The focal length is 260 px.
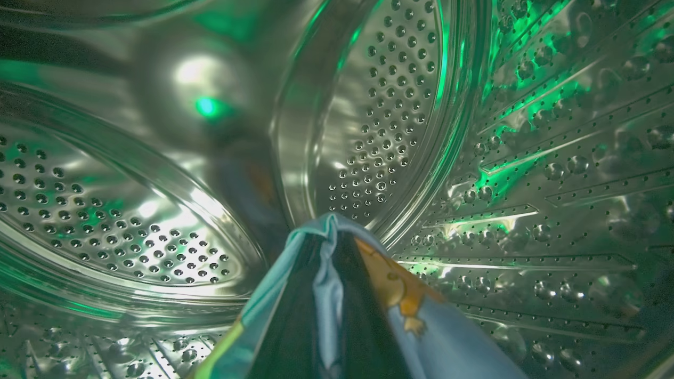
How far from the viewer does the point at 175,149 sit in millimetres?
224

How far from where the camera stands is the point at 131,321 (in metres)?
0.274

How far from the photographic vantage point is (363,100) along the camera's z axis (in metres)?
0.273

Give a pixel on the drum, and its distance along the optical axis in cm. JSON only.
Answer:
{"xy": [378, 103], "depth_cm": 27.0}

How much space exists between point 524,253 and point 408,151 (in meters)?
0.148

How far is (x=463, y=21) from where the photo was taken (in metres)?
0.244

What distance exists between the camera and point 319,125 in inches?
9.96

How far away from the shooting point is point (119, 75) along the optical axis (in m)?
0.184

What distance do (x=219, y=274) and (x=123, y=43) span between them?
0.800 ft

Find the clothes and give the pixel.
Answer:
[422,327]

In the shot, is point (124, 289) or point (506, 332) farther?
point (124, 289)

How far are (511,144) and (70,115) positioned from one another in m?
0.374

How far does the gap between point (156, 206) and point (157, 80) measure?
0.400ft

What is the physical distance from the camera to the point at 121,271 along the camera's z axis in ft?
0.905

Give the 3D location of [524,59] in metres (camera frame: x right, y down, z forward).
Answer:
(0.164, -0.114, 0.222)

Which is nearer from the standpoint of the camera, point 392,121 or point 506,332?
point 506,332

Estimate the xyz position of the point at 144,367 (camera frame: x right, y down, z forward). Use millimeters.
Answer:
(-186, 173, 248)

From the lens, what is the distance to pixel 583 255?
0.597 feet
